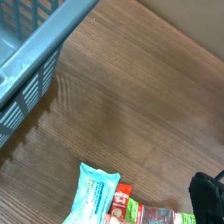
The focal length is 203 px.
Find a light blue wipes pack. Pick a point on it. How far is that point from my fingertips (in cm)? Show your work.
Where the fingertips would meet: at (89, 184), depth ≈ 9.5 cm
Light blue wipes pack: at (94, 193), depth ≈ 35.8 cm
Ahead = object depth − fingertip depth = 35.8 − 9.5 = 26.3 cm
Right of the fingertips ≈ 0.6 cm
Down from the fingertips ≈ 10.9 cm
Straight-line distance = √(ahead² + right² + down²) = √(26.3² + 0.6² + 10.9²) = 28.5 cm
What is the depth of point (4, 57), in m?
0.38
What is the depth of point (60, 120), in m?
0.39
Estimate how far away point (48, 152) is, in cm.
37.9
